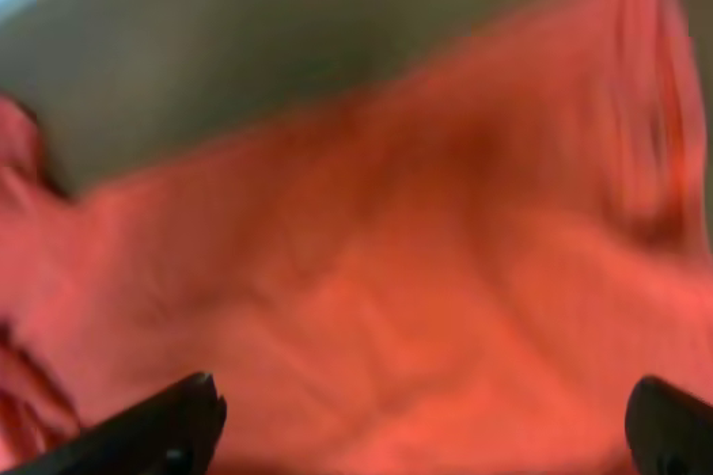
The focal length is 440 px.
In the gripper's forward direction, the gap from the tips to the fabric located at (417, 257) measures 13 cm.
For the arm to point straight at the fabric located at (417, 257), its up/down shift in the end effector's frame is 3 cm down.
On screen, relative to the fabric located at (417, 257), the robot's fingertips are lower.
